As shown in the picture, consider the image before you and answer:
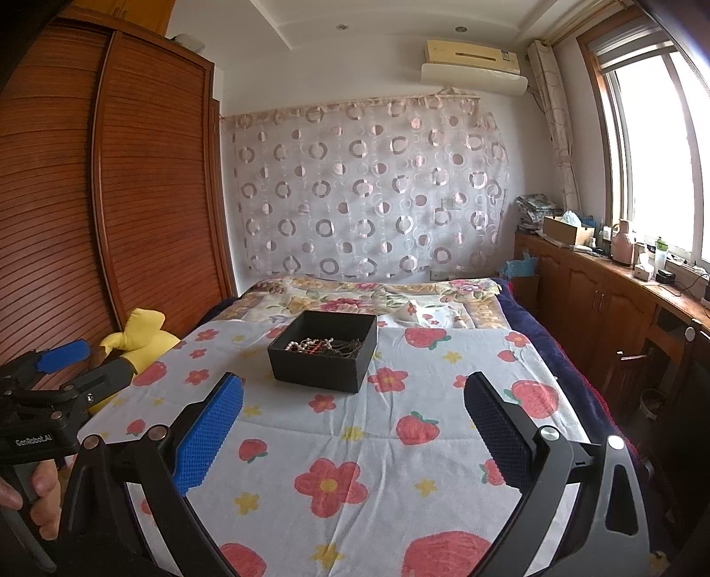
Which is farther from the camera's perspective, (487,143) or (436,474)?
(487,143)

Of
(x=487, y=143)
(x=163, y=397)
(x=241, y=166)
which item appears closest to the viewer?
(x=163, y=397)

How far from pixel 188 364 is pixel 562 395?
602 millimetres

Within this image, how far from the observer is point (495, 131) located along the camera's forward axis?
5.527ft

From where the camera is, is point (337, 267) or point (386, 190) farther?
point (337, 267)

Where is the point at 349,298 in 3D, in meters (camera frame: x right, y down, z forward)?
(-0.025, -0.006, 1.402)

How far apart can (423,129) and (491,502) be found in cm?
223.3

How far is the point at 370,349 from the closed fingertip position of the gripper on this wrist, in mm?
282

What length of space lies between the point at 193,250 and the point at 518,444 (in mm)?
1375

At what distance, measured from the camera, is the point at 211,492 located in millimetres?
196

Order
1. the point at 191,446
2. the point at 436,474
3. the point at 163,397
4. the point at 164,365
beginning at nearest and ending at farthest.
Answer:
1. the point at 191,446
2. the point at 436,474
3. the point at 163,397
4. the point at 164,365

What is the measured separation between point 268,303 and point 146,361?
0.730 m

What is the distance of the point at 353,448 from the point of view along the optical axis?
262 millimetres

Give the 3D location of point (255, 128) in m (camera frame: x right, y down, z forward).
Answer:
(-0.841, -1.460, 1.893)

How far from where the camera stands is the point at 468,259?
2099 millimetres

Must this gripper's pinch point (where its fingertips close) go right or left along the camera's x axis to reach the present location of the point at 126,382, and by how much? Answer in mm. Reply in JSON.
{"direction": "left", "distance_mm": 139}

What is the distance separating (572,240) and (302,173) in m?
2.021

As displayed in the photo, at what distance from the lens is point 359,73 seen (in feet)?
5.452

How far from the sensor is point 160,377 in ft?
1.234

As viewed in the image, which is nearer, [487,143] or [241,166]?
[487,143]

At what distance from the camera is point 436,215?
6.641ft

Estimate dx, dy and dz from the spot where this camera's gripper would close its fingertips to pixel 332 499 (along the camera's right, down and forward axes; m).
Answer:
(-0.021, 0.149, 0.073)

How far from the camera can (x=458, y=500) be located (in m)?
0.186

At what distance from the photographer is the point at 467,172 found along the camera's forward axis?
1.847 meters

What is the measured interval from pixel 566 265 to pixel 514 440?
1775 mm

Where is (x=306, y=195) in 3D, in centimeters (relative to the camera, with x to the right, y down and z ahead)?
(-38.4, -83.4, 208.2)

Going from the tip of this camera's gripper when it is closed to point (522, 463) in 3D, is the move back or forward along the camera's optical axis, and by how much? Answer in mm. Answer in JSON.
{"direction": "back", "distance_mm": 73}
